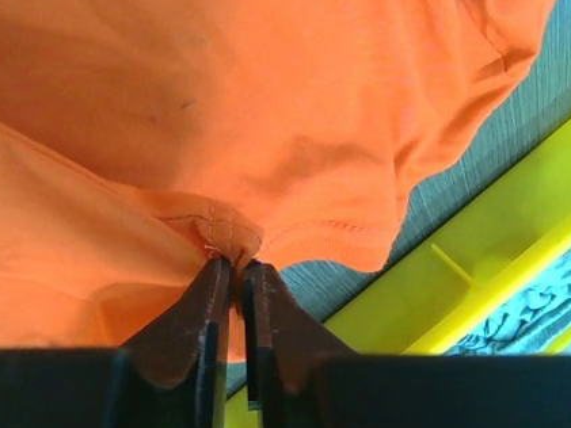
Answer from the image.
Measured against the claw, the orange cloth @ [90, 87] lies left.
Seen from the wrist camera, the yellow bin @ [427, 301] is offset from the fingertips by 0.11 meters right.
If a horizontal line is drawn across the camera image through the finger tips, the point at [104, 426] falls below it.
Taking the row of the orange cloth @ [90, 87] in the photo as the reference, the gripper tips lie below it.
